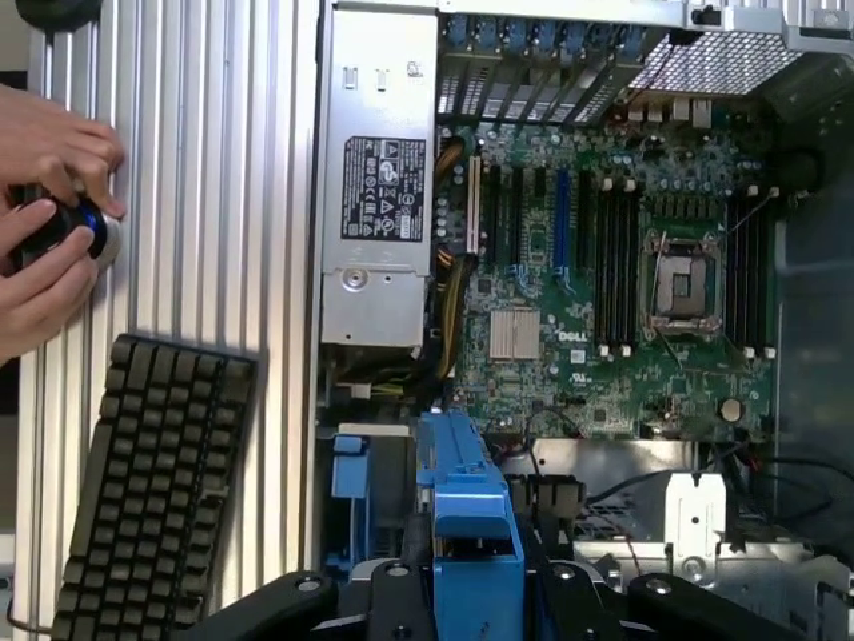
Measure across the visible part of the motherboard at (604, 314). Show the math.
Actual size ≈ 28.6 cm
Edge pixels: (604, 127), (604, 437)
Size in the image = 437 − 127 = 310 px
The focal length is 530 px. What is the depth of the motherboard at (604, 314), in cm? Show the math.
Distance = focal length × actual size ÷ size in the image = 530 × 28.6 ÷ 310 = 48.9 cm
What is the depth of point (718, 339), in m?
0.486
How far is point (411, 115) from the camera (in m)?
0.327
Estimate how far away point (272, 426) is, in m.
0.487
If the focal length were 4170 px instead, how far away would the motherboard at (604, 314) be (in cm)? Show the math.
Distance = focal length × actual size ÷ size in the image = 4170 × 28.6 ÷ 310 = 384.7 cm
